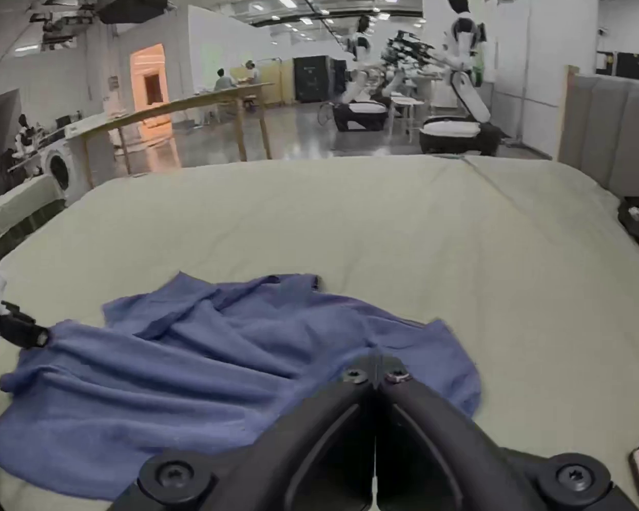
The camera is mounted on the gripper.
Comparing how far the surface at x=136, y=159 and the surface at x=162, y=400 are from the camera, the nearer is the surface at x=162, y=400.
Measured from the camera, the surface at x=350, y=115 is 334 centimetres away.
In camera coordinates, the surface at x=436, y=357 has a depth of 27 centimetres.
The surface at x=586, y=72 sits 129 centimetres from the camera.
From the lens, the surface at x=511, y=373 is about 24 centimetres away.
A string stretched from the surface at x=350, y=115 to the surface at x=586, y=72 would measure 268 centimetres.
